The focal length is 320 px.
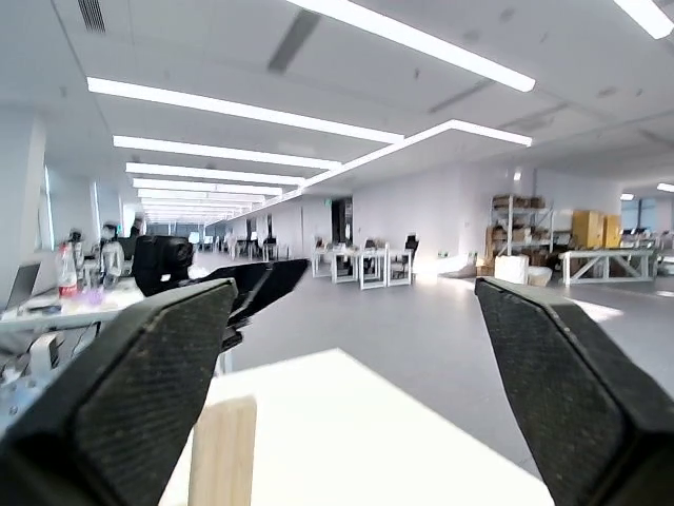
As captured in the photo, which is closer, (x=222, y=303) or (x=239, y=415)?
(x=222, y=303)

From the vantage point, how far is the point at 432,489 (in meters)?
0.430

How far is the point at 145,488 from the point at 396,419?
1.937ft

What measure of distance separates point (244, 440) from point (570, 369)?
0.198 metres

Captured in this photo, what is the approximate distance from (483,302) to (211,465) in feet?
0.616

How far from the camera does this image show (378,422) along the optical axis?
0.584 meters

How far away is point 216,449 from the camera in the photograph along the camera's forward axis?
0.632ft

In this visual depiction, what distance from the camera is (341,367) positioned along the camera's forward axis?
2.706 feet

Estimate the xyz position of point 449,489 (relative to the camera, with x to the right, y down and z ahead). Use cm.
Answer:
(13.1, 29.5, 42.9)

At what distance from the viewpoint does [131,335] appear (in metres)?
0.061

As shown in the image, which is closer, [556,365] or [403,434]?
[556,365]

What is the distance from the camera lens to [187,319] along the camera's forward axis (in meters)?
0.075

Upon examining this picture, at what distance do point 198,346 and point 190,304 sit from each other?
0.012 metres

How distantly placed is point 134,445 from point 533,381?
0.084 meters

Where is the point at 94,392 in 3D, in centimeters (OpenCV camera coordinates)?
(-4.2, 2.0, 5.3)

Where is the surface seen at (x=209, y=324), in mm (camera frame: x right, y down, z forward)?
(-38, 15, 85)

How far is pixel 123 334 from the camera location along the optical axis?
0.202 feet

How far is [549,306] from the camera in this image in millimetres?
69

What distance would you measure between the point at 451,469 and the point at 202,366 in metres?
0.498

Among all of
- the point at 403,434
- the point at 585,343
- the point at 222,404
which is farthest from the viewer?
the point at 403,434

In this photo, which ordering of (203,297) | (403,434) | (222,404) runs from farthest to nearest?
(403,434) > (222,404) > (203,297)

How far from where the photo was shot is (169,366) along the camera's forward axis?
0.069 m

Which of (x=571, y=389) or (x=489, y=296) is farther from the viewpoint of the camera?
(x=489, y=296)
